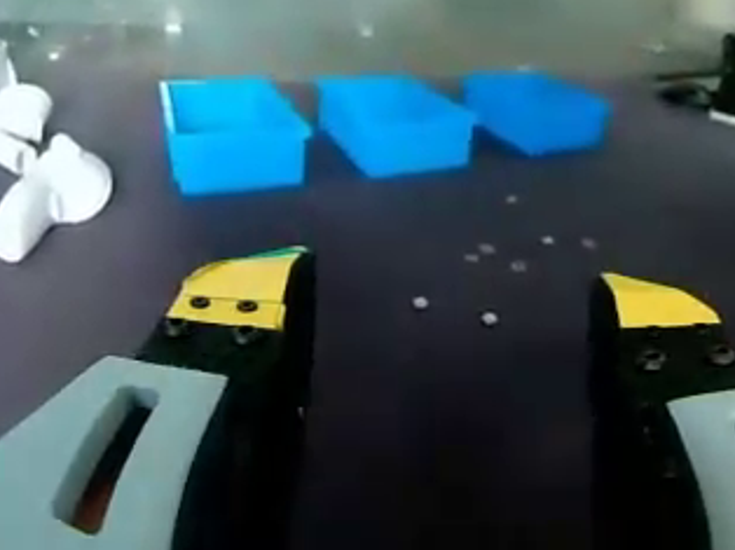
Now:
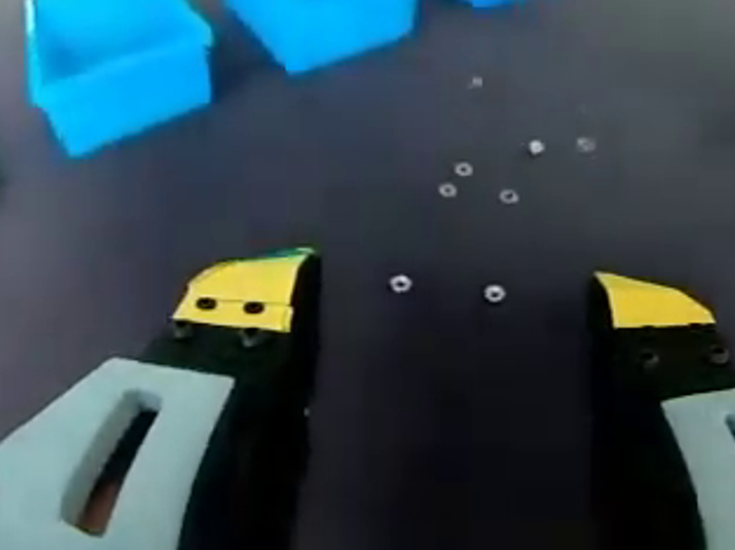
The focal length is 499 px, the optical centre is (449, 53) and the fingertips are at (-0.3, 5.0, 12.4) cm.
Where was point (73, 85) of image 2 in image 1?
[195, 140]
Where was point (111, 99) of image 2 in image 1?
[223, 159]
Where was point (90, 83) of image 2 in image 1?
[209, 142]
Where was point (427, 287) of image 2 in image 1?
[446, 316]
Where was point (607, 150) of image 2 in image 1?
[606, 248]
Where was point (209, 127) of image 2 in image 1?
[298, 200]
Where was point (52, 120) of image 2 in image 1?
[173, 164]
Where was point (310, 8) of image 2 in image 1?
[387, 129]
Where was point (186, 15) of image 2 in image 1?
[289, 115]
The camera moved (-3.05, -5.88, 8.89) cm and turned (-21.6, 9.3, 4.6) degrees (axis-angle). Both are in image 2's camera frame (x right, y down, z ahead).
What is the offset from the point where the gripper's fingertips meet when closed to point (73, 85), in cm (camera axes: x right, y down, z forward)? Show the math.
Match in image 1: (195, 140)
Lens distortion: too large to triangulate
Estimated depth ≈ 21.8 cm
Right of the camera ≈ -20.8 cm
Down from the camera ≈ 1.8 cm
From the fingertips = (right, down, depth) - fingertips = (-20.8, 1.8, 21.8) - (-0.3, 5.0, 12.4) = (-20.5, -3.2, 9.4) cm
Between the fingers? no
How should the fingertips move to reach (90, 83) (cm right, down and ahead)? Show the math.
Match in image 1: (209, 142)
Lens distortion: too large to triangulate
Estimated depth ≈ 22.6 cm
Right of the camera ≈ -20.2 cm
Down from the camera ≈ 1.7 cm
From the fingertips = (right, down, depth) - fingertips = (-20.2, 1.7, 22.6) - (-0.3, 5.0, 12.4) = (-19.9, -3.3, 10.2) cm
Between the fingers? no
